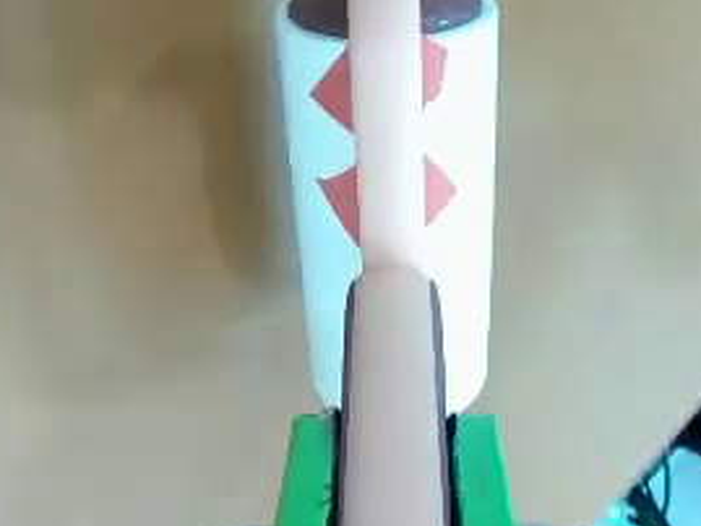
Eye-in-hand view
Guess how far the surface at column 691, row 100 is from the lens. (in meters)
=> 0.404
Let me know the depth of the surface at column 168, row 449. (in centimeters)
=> 25.6
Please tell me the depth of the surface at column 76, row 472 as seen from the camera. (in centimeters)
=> 23.4
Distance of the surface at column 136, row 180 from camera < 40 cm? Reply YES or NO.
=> YES.
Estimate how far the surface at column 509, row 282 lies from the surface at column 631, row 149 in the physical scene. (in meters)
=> 0.085
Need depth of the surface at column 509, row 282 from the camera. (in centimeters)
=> 34.8
